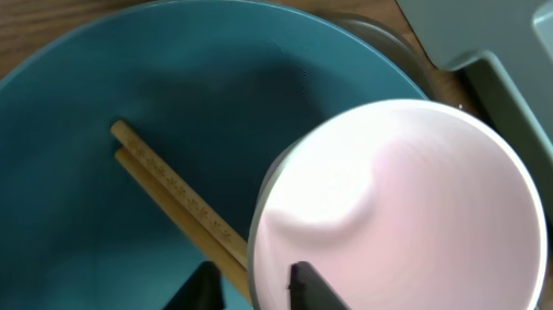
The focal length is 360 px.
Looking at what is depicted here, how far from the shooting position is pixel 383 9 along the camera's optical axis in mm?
227

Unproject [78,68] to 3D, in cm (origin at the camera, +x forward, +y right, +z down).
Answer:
(12.7, -7.5, -3.3)

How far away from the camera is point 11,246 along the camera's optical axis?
0.123 m

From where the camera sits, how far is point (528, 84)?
18.5cm

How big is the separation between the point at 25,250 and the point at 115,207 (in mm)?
37

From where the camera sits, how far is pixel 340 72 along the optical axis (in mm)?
160

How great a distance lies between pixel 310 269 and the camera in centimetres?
8.7

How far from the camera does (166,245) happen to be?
0.514 ft

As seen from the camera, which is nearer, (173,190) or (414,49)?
(173,190)

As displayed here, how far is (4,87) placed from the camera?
0.110 metres

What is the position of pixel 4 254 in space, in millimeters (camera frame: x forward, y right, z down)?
(121, -98, 36)

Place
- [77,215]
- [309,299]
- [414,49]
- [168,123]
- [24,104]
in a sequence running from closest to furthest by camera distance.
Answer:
[309,299] → [24,104] → [77,215] → [168,123] → [414,49]

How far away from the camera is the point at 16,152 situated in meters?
0.121

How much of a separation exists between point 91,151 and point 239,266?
0.263 ft

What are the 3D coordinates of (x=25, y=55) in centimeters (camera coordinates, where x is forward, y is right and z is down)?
(16.1, -12.1, -4.8)

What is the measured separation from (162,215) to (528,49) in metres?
0.191

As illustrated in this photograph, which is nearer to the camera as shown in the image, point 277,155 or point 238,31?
point 238,31

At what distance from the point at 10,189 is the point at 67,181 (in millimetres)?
22

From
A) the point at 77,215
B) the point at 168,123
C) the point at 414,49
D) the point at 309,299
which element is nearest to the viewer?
the point at 309,299

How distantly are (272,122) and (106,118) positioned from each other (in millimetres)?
77

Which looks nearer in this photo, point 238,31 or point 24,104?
point 24,104

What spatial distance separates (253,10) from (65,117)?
8.6 centimetres

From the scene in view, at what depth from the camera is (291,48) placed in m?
0.157
